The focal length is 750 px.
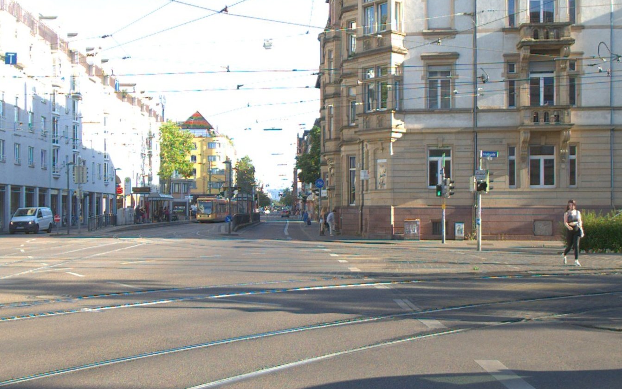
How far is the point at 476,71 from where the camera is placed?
39.0 m

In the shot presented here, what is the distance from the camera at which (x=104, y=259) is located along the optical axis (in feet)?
73.9

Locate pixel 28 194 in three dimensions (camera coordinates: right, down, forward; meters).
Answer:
(-26.58, 0.00, 69.14)

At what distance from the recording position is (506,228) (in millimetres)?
38724

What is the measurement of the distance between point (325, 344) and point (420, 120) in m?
31.9

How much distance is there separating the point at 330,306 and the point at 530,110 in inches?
1116

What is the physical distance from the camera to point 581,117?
38.5 meters

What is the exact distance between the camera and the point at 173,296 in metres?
13.0

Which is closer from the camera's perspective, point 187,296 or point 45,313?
point 45,313

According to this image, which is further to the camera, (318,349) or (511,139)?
(511,139)

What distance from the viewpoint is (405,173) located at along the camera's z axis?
39453mm

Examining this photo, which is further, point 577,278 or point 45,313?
point 577,278

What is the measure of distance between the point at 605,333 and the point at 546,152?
120 ft

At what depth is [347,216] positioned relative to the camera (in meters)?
46.2

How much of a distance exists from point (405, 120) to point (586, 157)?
9092mm

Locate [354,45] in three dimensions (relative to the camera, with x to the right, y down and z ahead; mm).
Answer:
(2837, -9226, 49160)

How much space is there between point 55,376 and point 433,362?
3693mm

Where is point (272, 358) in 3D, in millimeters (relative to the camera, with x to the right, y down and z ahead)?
(-391, 1580, 7574)

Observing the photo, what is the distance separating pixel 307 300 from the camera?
12.2 metres

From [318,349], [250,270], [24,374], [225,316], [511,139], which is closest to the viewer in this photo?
[24,374]

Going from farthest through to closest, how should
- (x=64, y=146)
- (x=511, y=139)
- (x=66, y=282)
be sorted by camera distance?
(x=64, y=146) → (x=511, y=139) → (x=66, y=282)

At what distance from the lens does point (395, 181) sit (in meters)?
39.5

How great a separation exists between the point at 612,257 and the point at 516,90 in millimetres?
16704
